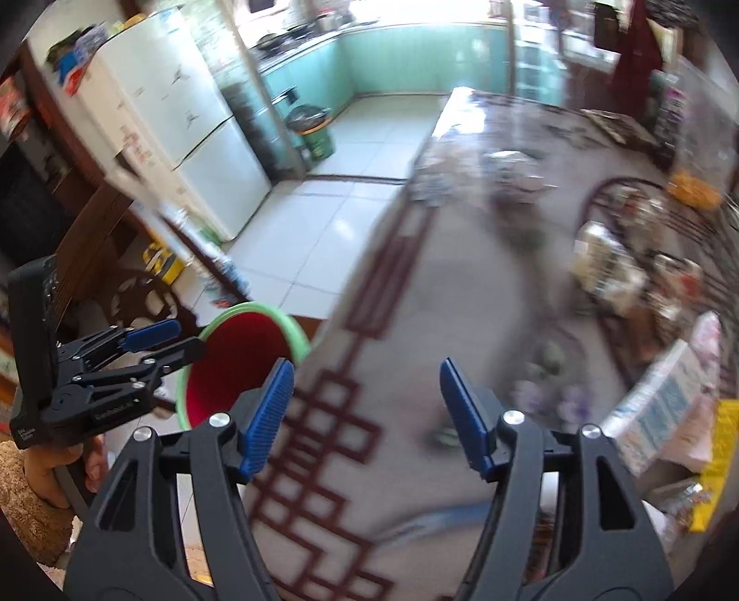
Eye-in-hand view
Which one is closer up, the point at <515, 214> or the point at <233, 102>? Reply in plain English.
Going with the point at <515, 214>.

The point at <189, 153> is how far from the camera? Reply in plain English.
That's 113.3 cm.

How far does the camera sit from the point at <578, 435>? Reply in plain English.
6.0 cm from the camera.

Report the depth value at the point at <479, 231>. Reply in plain English.
The depth is 28.4 cm.

Depth estimate for the point at <175, 188>, please. Reply in plain English.
About 123.2 cm.

Please tell me the depth of the point at <223, 109> as seen from the camera. Reply in plain English.
It's roughly 120.1 cm from the lens.

